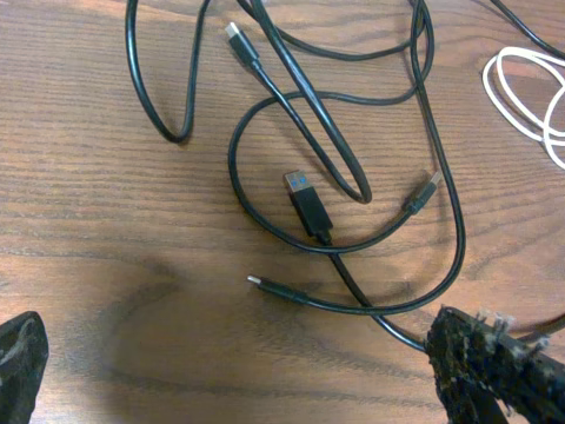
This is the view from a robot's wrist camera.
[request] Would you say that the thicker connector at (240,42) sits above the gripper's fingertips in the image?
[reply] yes
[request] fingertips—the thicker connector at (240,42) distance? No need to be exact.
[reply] approximately 8 in
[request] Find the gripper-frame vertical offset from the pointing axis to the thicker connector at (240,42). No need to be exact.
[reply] 3 in up
